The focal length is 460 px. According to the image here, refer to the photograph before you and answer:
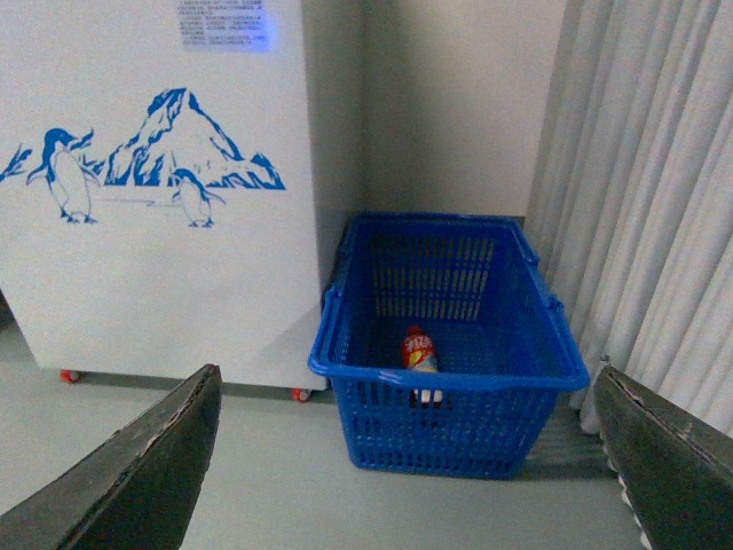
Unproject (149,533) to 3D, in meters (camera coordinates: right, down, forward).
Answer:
(-0.036, 0.042, 0.074)

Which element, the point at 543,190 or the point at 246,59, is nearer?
the point at 246,59

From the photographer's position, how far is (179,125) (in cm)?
54.8

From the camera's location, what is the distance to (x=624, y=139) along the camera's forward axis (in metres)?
0.646

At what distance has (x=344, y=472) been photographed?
0.736 meters

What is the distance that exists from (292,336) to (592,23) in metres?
0.690

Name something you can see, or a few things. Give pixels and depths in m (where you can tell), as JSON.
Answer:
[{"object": "blue crate", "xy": [452, 430], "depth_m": 0.650}, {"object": "fridge", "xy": [150, 264]}, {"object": "drink", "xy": [420, 350], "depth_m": 0.836}]

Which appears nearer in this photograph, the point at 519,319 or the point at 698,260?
the point at 698,260

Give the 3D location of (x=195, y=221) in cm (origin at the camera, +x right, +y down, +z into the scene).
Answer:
(-23.4, -8.0, 62.1)

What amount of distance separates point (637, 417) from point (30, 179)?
2.419ft

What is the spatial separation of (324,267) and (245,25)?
0.328 meters

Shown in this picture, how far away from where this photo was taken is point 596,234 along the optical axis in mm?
758

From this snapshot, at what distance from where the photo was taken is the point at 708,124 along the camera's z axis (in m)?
0.478

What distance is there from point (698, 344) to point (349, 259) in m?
0.483

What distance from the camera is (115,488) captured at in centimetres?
6.6

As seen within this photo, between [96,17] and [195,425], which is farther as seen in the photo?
[96,17]

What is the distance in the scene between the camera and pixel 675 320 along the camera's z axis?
55.5 centimetres

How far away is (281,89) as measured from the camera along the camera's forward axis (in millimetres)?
521
